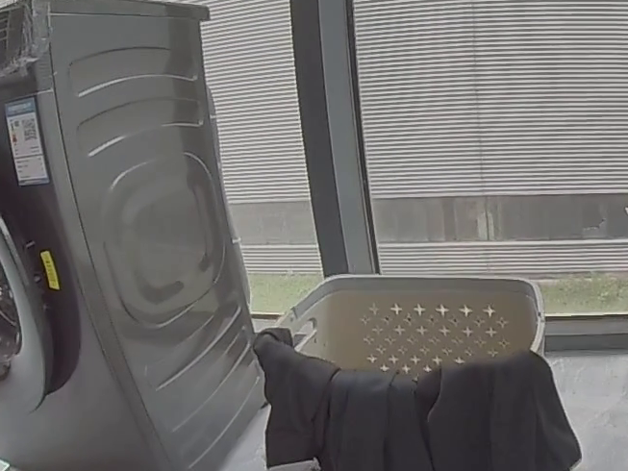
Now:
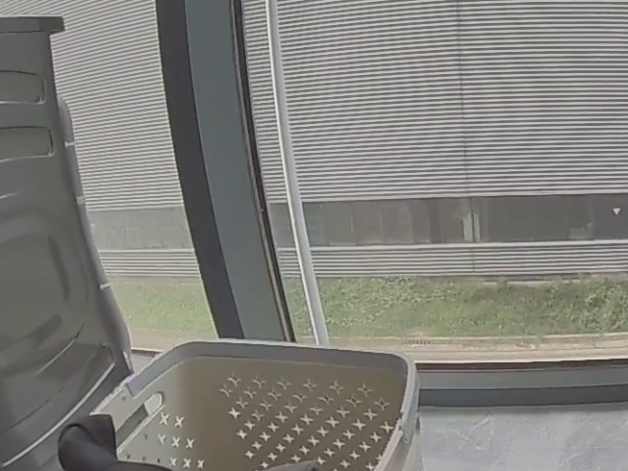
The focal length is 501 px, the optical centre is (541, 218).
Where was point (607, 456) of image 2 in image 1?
out of view
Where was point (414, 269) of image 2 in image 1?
[494, 234]
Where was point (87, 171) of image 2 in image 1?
hidden
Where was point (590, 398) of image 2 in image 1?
out of view
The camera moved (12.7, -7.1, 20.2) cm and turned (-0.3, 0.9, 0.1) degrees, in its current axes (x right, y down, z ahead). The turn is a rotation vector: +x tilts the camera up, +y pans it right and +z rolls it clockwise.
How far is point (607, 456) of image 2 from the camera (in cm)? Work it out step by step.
Match in image 1: out of view, so can't triangulate
Depth by eye ≈ 86.2 cm
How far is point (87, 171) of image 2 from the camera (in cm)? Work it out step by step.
Match in image 1: hidden, so can't triangulate
Depth by eye ≈ 90.2 cm
